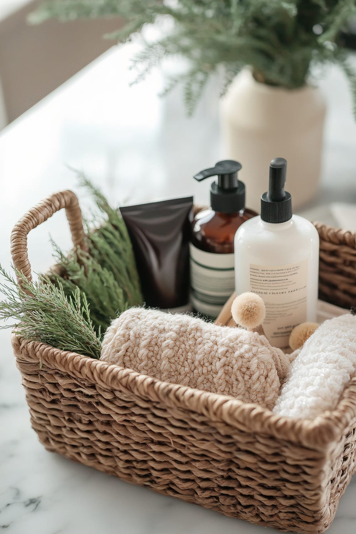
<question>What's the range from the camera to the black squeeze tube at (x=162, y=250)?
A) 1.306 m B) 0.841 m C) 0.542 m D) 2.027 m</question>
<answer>B</answer>
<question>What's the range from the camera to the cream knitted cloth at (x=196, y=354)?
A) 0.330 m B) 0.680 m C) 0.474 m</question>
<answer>B</answer>
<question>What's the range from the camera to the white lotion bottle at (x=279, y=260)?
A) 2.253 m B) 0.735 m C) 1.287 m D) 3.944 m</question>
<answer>B</answer>
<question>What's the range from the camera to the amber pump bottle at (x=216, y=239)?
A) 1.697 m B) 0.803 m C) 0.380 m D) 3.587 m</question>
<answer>B</answer>
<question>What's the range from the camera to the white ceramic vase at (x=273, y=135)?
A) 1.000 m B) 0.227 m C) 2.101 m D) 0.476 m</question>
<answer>A</answer>
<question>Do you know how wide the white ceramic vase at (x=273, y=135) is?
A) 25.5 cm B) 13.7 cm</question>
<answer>B</answer>
